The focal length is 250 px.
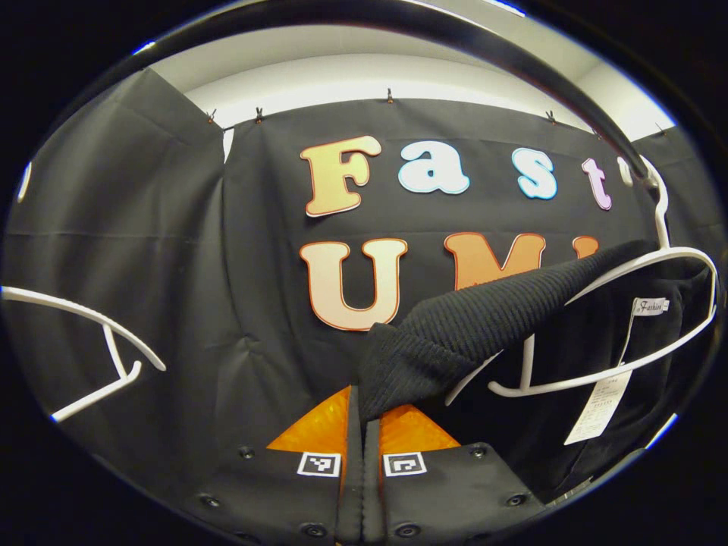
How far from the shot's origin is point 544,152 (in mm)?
699

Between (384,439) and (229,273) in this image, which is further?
(229,273)

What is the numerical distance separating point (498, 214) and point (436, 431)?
33.26 inches

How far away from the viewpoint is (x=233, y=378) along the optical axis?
0.72 m

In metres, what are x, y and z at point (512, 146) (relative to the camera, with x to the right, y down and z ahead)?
(0.604, -0.591, 0.725)

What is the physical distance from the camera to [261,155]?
0.86 metres

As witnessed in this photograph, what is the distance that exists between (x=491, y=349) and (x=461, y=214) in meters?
0.75

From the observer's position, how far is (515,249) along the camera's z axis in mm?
715

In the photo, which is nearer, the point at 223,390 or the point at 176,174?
the point at 176,174

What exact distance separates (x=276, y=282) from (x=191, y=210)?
1.468ft

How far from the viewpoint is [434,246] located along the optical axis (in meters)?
0.76

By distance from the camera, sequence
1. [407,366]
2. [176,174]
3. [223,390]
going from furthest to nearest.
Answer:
[223,390]
[176,174]
[407,366]

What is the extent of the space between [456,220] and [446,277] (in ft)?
0.73

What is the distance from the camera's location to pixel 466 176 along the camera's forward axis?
0.76 metres

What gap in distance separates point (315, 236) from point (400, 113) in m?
0.70

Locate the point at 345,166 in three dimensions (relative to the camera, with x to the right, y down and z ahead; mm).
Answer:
(-69, -449, 819)

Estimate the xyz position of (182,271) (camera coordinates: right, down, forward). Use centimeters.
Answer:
(-57.2, -1.0, 60.8)

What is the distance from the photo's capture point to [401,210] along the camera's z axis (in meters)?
0.79

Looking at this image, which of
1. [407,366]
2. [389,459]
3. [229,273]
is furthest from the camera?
[229,273]

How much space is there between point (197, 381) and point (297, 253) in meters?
0.63

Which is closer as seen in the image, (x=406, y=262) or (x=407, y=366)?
(x=407, y=366)

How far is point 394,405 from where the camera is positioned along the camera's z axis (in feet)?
0.34

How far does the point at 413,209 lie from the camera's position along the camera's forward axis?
78.2cm
